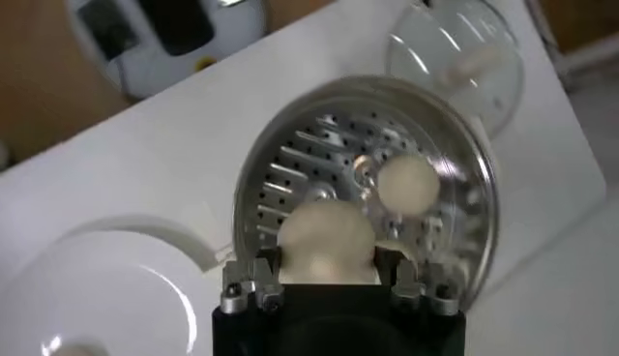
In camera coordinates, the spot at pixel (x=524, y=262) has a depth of 62 centimeters.
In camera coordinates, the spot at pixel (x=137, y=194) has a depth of 48 centimeters.
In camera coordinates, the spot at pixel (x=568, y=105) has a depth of 64 centimeters.
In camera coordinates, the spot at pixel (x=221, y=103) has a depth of 50 centimeters.
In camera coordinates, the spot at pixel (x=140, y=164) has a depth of 48 centimeters.
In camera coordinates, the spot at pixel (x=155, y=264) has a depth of 47 centimeters.
